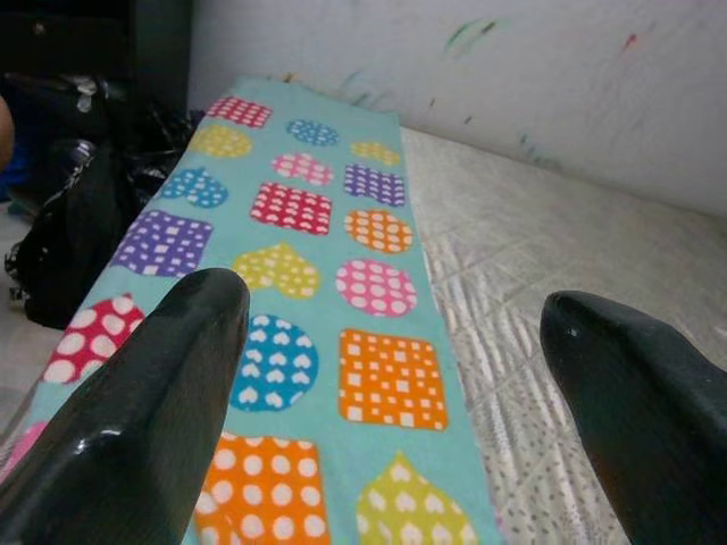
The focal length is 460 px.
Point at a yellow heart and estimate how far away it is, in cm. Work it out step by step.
Location: (276, 266)
Opposite edges: (235, 260), (320, 276)
Size in pixels = √((320 − 235)² + (276 − 260)²) = 86 px
Physical size ≈ 12.2 cm
Depth = focal length × physical size ÷ size in pixels = 460 × 12.2 ÷ 86 = 65.3 cm
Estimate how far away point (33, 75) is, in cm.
87.9
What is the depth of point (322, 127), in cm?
108.0
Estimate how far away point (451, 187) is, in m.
1.057
